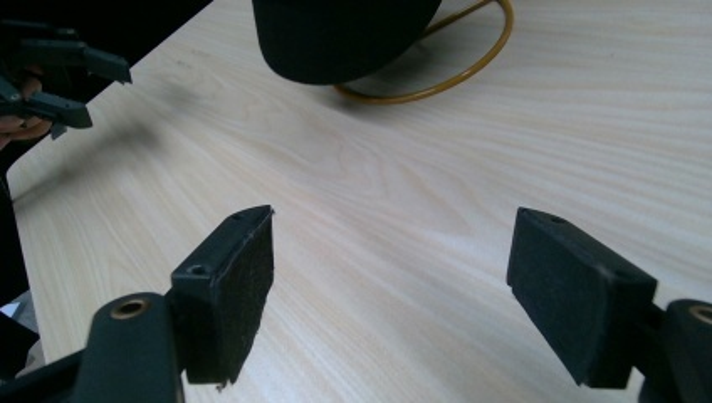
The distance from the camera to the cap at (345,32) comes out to 20.7 cm.
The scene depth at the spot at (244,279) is 7.8 cm.
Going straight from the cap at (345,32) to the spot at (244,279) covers 17.2 cm.
